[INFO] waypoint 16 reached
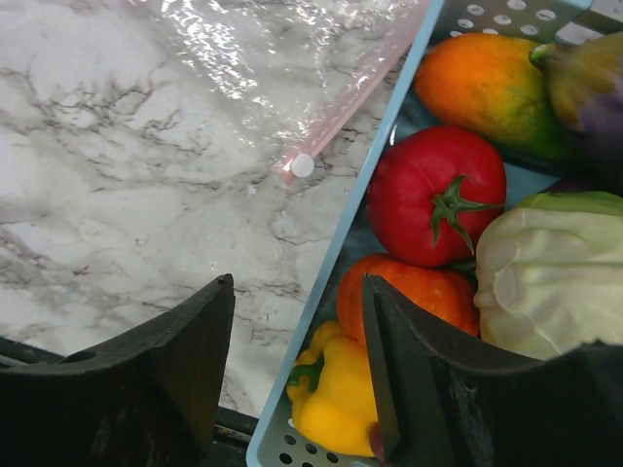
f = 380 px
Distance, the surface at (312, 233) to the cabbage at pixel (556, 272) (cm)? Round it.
16cm
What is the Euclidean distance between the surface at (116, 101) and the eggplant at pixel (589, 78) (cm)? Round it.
28cm
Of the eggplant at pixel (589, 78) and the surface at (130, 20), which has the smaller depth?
the eggplant at pixel (589, 78)
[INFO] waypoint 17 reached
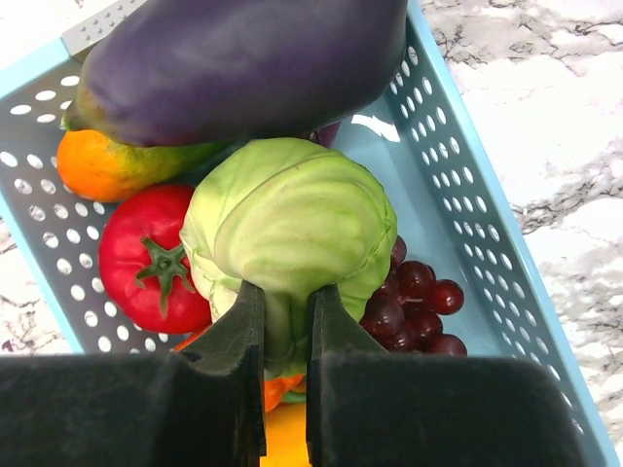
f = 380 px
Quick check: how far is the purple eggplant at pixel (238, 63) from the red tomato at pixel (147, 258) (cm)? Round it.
11cm
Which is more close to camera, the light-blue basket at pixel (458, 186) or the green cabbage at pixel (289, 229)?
the green cabbage
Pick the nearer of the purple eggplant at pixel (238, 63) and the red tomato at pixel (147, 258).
the purple eggplant
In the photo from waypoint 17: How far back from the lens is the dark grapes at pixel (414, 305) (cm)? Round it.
22cm
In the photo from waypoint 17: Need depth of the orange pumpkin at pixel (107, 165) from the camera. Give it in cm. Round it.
19cm
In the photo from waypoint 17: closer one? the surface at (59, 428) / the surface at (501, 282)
the surface at (59, 428)
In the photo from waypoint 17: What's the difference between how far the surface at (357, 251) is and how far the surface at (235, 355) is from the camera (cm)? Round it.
5cm
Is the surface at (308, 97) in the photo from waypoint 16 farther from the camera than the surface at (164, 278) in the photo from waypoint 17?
yes
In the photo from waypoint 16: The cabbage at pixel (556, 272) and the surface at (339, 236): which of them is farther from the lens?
the surface at (339, 236)
